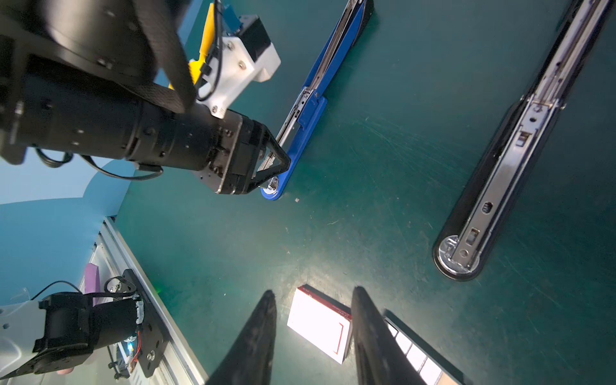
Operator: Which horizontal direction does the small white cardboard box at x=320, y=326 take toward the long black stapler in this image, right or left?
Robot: right
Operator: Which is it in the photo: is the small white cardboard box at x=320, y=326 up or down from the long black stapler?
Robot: down
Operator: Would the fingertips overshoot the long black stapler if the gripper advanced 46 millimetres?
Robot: no
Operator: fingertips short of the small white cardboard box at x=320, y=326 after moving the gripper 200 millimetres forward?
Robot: no
